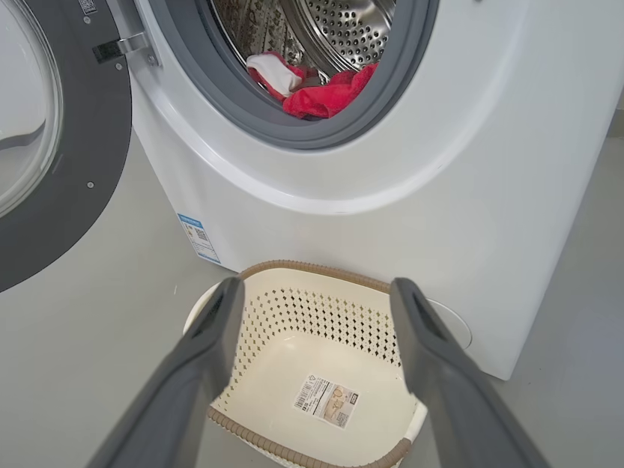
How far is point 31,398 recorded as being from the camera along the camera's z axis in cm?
56.1

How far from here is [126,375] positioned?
0.567 metres

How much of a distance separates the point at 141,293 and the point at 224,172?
13.96 inches

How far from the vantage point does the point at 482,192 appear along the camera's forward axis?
0.310m

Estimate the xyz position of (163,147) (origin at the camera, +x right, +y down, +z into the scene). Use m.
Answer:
(-0.223, -0.129, 0.543)

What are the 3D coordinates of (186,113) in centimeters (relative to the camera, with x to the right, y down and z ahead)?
(-17.1, -16.4, 49.3)

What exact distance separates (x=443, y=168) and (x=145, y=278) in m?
0.633

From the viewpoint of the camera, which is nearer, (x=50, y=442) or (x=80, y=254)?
(x=50, y=442)

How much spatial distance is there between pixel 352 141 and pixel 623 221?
569 millimetres

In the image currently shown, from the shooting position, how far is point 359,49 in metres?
0.591

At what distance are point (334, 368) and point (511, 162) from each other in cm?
35.1

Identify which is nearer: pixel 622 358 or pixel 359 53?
pixel 622 358

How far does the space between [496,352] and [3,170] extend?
59.8cm

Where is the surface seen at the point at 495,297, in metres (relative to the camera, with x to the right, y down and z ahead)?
(0.186, 0.065, 0.375)

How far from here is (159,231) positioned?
0.861 meters

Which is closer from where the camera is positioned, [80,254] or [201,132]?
[201,132]

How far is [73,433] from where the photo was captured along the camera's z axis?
0.504 m

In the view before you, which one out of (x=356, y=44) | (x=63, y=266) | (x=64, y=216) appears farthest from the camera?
(x=63, y=266)

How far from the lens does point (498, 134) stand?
274 millimetres

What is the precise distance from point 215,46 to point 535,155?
1.267ft

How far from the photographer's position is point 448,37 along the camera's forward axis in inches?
10.53

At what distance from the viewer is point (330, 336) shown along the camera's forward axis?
1.769 ft

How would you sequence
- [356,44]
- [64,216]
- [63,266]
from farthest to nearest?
[63,266], [356,44], [64,216]
